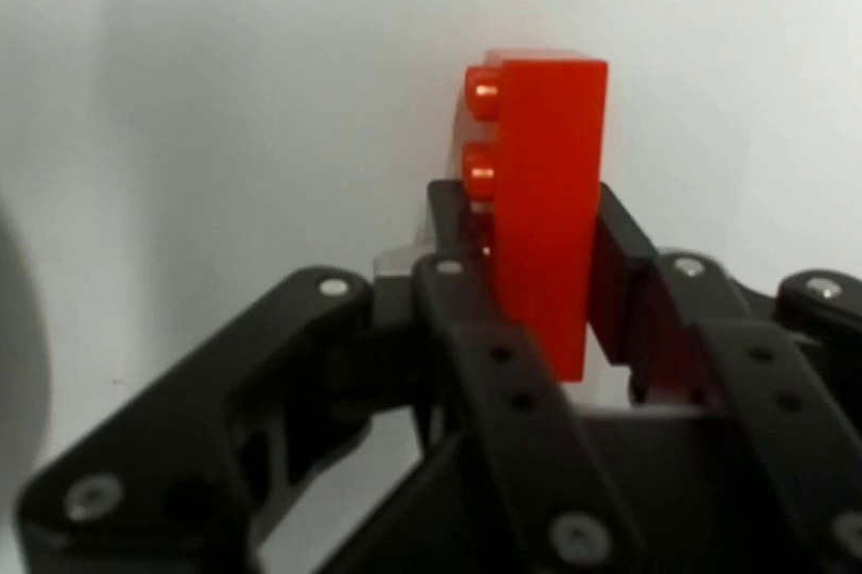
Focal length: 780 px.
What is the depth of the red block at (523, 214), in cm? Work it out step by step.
Actual span ≈ 2.4 cm
Endpoints: (471, 212), (596, 219)
Apparent span = √((596 − 471)² + (219 − 212)²) = 125 px
Distance = focal length × actual span / apparent span = 780 × 2.4 / 125 = 15.0 cm
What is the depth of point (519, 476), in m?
0.07
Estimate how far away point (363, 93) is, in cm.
17.3
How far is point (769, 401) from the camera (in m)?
0.09
